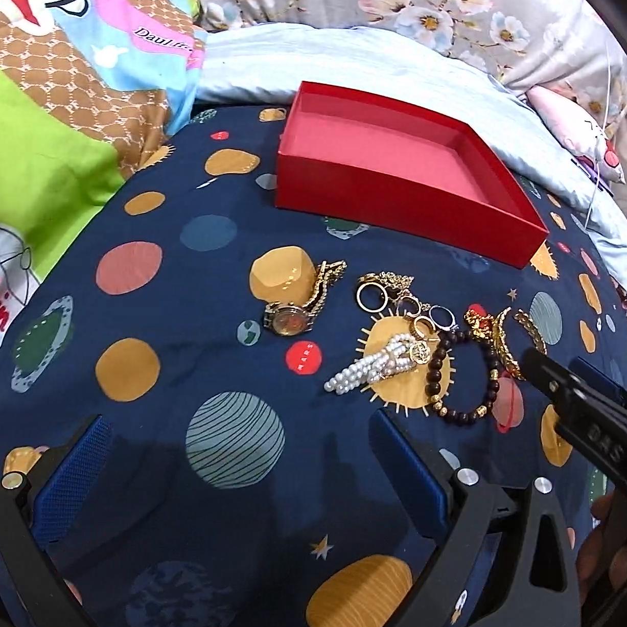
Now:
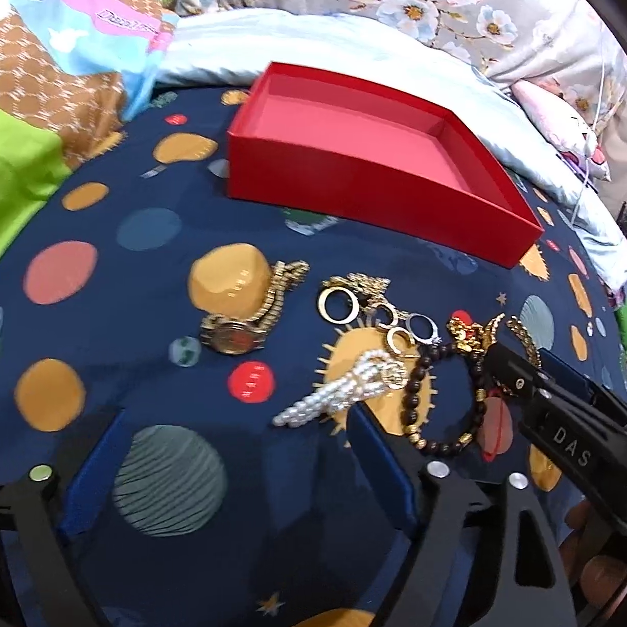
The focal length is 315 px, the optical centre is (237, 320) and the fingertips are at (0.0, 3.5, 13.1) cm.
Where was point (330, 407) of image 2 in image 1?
[368, 377]
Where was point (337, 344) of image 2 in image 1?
[372, 329]
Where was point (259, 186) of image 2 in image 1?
[302, 198]
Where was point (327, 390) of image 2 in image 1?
[366, 361]
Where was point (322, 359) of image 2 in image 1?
[360, 340]
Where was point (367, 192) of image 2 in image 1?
[393, 203]
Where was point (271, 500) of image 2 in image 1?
[321, 454]
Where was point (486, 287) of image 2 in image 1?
[498, 284]
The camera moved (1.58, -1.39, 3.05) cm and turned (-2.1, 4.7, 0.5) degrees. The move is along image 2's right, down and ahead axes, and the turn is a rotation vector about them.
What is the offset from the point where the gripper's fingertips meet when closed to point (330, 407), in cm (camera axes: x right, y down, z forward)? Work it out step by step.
Same point in image 1: (368, 377)
Lens distortion: small
Without the rotation = (368, 377) rotated by (2.1, -4.7, -0.5) degrees = (338, 363)
Shift in y = 363 − 407 = -44 px
Pixels from centre = 363 − 320 = 43 px
Depth = (focal length × move down − pixels from centre × move ahead) ÷ shift = (315 × (-1.39) − 43 × 3.05) ÷ (-44) = (-437.85 − 131.15) ÷ (-44) = -569 ÷ (-44) = 12.9 cm
Right of the camera ≈ 4.0 cm
Down from the camera ≈ 3.8 cm
Offset = (right, down, depth) − fingertips = (4.0, 3.8, 12.9) − (0.0, 3.5, 13.1) = (4.0, 0.3, -0.2) cm
Would closing now pinch that exact spot? maybe
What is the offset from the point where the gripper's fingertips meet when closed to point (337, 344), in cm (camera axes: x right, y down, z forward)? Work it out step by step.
Same point in image 1: (372, 329)
Lens distortion: small
Without the rotation = (372, 329) rotated by (2.1, -4.7, -0.5) degrees = (342, 316)
Shift in y = 316 − 344 = -28 px
Pixels from centre = 316 − 320 = -4 px
Depth = (focal length × move down − pixels from centre × move ahead) ÷ shift = (315 × (-1.39) − (-4) × 3.05) ÷ (-28) = (-437.85 − (-12.2)) ÷ (-28) = -425.65 ÷ (-28) = 15.2 cm
Right of the camera ≈ 5.0 cm
Down from the camera ≈ 1.2 cm
Offset = (right, down, depth) − fingertips = (5.0, 1.2, 15.2) − (0.0, 3.5, 13.1) = (5.0, -2.3, 2.1) cm
Would closing now pinch that exact spot? no
